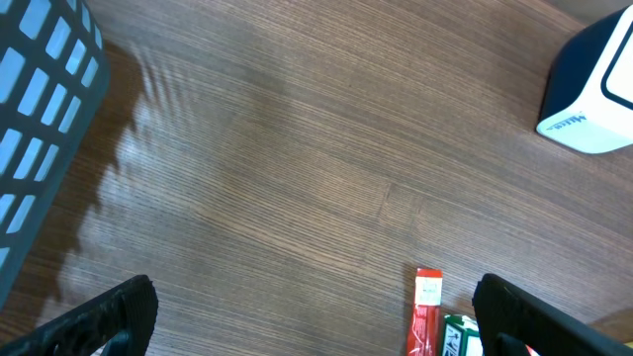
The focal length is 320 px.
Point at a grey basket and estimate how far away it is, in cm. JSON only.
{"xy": [53, 63], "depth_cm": 18.9}
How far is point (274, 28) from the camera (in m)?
0.318
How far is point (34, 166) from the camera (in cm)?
20.7
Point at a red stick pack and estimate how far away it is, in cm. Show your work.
Position in the image: (425, 320)
Edge pixels: (412, 311), (439, 314)
Apparent size = sqrt((439 - 412)**2 + (314 - 311)**2) = 27 px
Actual size ~ 2.6 cm
Depth = focal length * actual size / apparent size = 320 * 2.6 / 27 = 30.8 cm
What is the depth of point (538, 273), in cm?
33.4
